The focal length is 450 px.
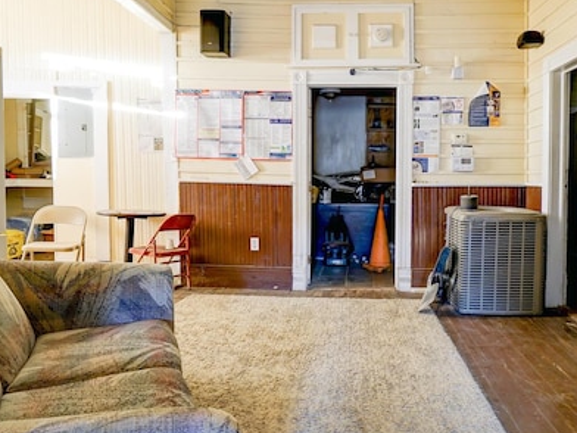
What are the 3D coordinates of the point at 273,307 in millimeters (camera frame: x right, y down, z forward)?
(-108, 741, 3861)

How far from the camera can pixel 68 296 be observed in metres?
2.09

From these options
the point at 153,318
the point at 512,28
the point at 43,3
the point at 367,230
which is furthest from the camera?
the point at 367,230

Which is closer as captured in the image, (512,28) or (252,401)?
(252,401)

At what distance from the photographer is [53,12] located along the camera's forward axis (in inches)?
183

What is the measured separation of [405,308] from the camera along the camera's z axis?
3.72 metres

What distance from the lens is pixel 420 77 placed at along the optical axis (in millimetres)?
4004

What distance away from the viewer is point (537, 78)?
12.0ft

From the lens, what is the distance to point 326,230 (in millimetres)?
5660

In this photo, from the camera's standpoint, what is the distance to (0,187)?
2.74 meters

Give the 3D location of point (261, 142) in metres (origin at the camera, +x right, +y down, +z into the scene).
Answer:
(-0.24, -0.71, 4.29)

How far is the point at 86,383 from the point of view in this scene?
1556mm

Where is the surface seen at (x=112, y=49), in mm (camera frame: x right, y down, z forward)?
(-1697, -1648, 4601)

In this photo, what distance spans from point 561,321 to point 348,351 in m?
1.77

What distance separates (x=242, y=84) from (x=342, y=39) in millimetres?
1025

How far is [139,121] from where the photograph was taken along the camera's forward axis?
4616 mm

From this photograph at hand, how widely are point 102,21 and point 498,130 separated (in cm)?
395

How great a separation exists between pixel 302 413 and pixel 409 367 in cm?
77

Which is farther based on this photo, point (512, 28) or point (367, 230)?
point (367, 230)

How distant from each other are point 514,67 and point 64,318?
394cm

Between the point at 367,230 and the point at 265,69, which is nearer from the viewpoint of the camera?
the point at 265,69

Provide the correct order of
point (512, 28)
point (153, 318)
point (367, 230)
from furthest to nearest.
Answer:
point (367, 230)
point (512, 28)
point (153, 318)

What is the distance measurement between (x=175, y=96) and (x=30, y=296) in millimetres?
2724
